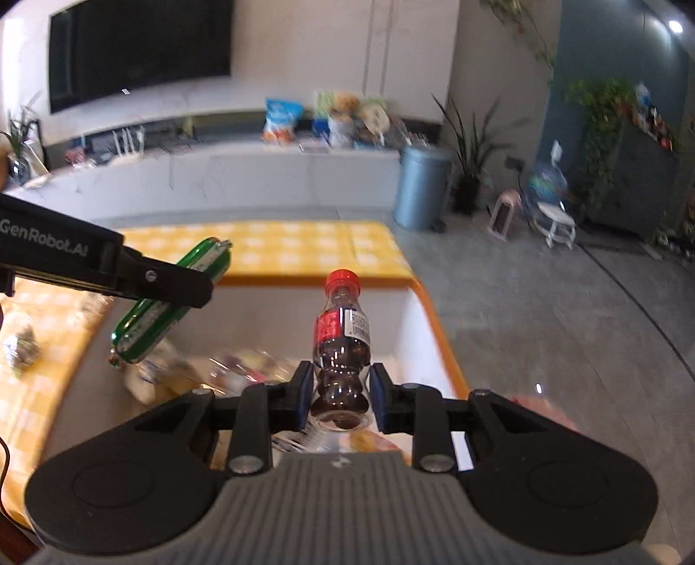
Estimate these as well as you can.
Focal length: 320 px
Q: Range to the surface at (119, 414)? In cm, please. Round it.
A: 23 centimetres
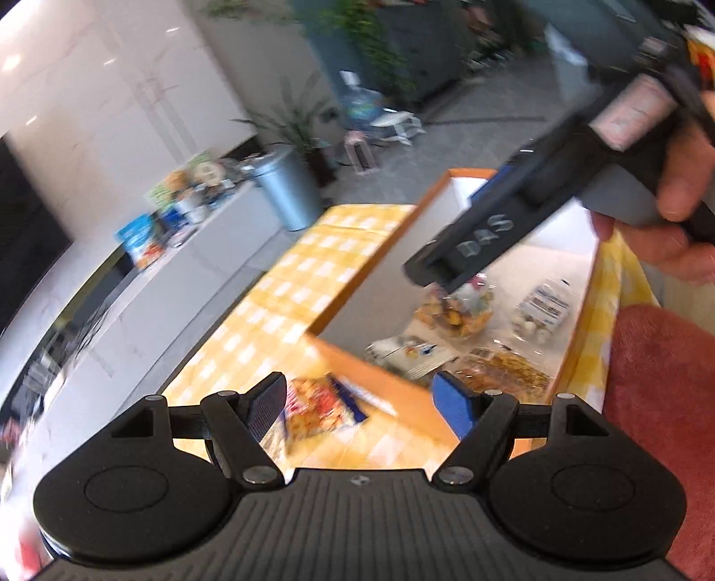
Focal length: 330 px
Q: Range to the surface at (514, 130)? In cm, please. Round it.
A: 156 centimetres
